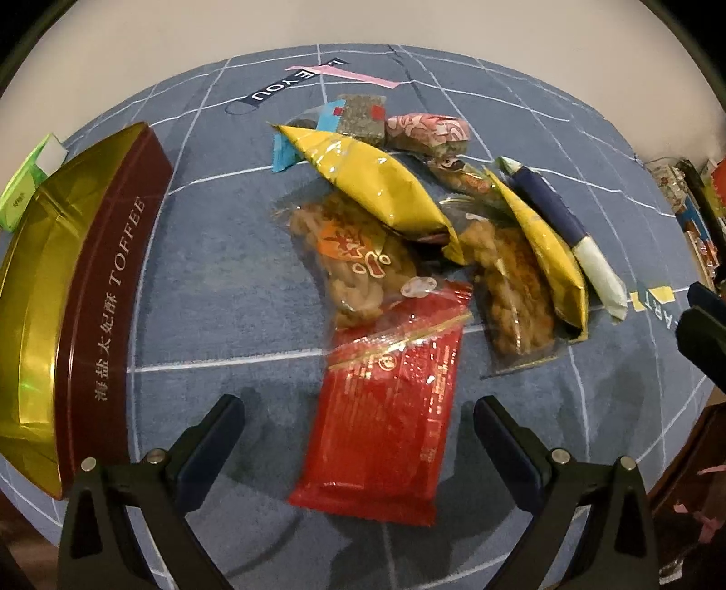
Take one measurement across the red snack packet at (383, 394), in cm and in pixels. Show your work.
Actual size ≈ 5.4 cm
Edges: (322, 384), (451, 407)
Size in the image = √((451 - 322)² + (407 - 384)²) = 131 px
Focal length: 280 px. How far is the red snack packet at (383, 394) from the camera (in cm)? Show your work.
Distance from the camera = focal length × actual size / size in the image = 280 × 5.4 / 131 = 11.5 cm
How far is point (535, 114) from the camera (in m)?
0.223
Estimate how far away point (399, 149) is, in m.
0.159
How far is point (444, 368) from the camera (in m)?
0.108
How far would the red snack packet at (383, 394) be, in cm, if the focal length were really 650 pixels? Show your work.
Distance from the camera = focal length × actual size / size in the image = 650 × 5.4 / 131 = 26.8 cm
